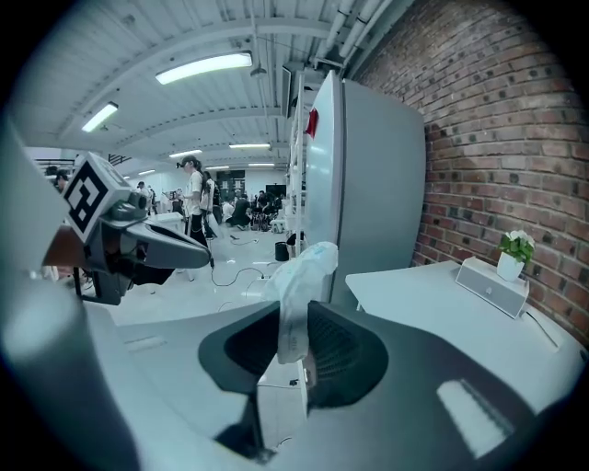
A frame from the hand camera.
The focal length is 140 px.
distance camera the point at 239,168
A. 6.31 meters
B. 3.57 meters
B
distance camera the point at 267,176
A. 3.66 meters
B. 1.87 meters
A
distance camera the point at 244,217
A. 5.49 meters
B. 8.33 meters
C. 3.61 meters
C
